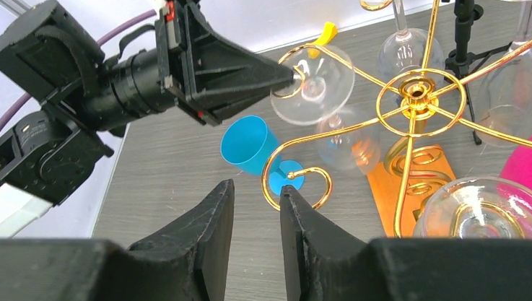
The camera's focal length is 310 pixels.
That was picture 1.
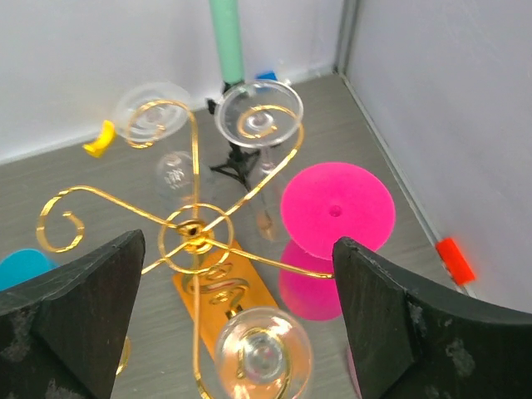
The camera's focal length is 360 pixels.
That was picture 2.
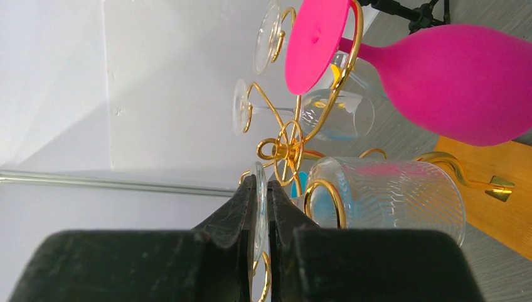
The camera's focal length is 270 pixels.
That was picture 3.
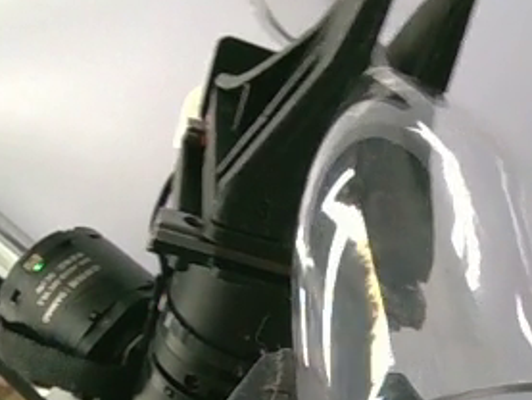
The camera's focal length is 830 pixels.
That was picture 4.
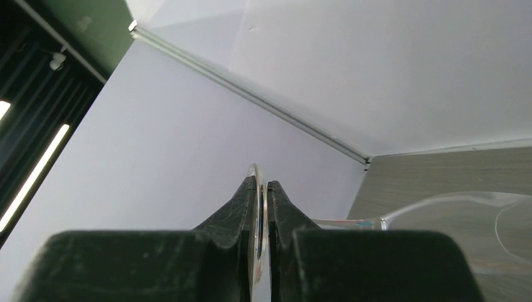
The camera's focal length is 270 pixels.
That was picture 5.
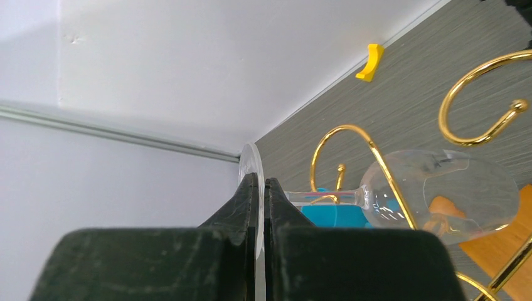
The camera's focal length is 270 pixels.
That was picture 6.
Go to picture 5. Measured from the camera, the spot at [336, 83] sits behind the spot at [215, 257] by 0.621 meters.
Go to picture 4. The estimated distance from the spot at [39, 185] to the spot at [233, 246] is 0.540 meters.
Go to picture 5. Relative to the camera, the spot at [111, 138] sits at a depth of 0.859 meters.
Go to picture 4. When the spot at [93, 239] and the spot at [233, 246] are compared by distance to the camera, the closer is the spot at [233, 246].
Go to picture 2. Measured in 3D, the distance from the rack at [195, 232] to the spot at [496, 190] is 0.406 meters.
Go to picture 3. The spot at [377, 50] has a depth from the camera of 0.183 meters.
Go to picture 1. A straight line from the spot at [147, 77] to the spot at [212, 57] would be 0.061 meters long.
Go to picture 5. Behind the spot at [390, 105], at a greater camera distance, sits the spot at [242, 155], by 0.321 meters.
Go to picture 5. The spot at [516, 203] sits 0.462 meters from the camera.
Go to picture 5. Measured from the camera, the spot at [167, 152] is 0.897 meters away.
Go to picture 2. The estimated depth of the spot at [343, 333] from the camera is 0.531 meters.
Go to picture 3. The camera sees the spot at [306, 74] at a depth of 0.165 meters.
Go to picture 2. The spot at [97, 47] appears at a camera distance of 0.590 meters.
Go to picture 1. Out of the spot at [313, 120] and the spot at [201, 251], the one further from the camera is the spot at [313, 120].
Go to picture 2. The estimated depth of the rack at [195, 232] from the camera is 0.269 meters.
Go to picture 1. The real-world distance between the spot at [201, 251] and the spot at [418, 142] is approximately 0.530 meters.
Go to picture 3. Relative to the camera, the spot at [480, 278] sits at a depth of 0.364 meters.
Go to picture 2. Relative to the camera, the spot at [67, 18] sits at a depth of 0.536 meters.
